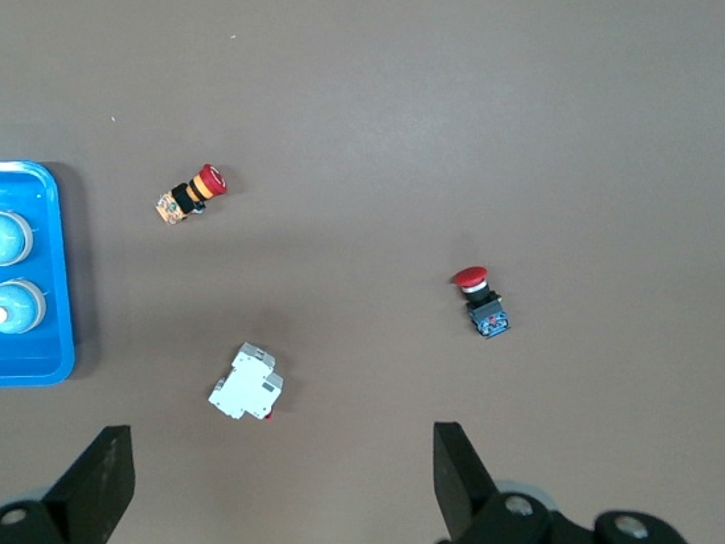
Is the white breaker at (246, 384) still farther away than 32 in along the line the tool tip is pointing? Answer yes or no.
no
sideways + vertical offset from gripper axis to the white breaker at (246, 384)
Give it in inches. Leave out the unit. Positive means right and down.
(-2.6, 5.9)
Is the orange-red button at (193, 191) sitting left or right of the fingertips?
left
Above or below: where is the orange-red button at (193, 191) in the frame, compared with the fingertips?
above
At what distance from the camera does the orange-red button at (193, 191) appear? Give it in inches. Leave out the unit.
22.5
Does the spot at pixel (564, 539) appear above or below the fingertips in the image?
below
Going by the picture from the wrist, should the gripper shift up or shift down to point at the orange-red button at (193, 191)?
up
